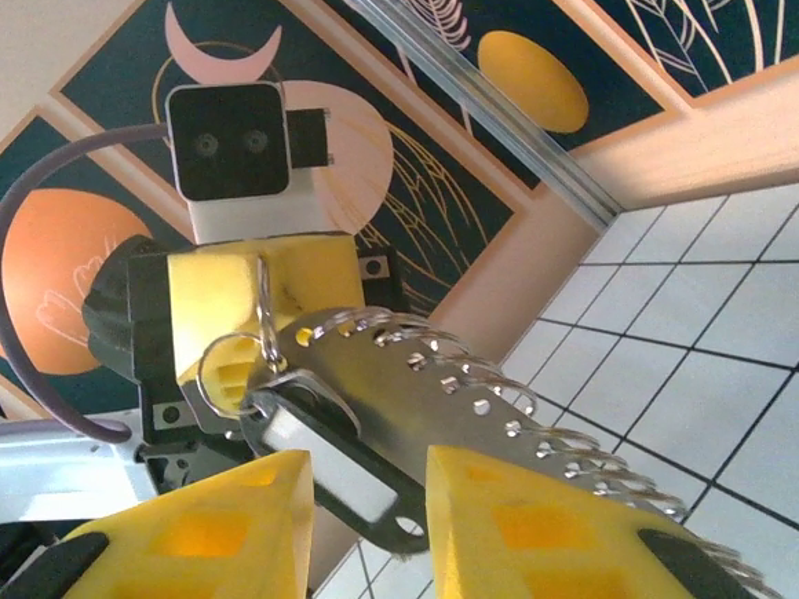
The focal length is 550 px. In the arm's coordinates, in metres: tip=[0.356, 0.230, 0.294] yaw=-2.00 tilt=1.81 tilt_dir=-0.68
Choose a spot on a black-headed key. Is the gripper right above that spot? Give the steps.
Black-headed key: at (331, 449)
Spot straight below the gripper: below the image
Offset right in the image ~ -0.009 m
Offset up in the image ~ 0.023 m
Image right, in the arm's axes = (cos(yaw), sin(yaw)) = (cos(-2.00), sin(-2.00)) = (-0.416, -0.909)
Image up, in the arm's axes = (-sin(yaw), cos(yaw)) = (0.909, -0.416)
Move = offset right * image right + offset up * image up = -0.009 * (-0.416, -0.909) + 0.023 * (0.909, -0.416) = (0.025, -0.001) m
Target = tip + move = (0.356, 0.230) + (0.025, -0.001) = (0.381, 0.229) m
Distance to move = sqrt(0.025**2 + (-0.001)**2) = 0.025 m
Lined up (within 0.02 m)? 0.025 >= 0.02, so no
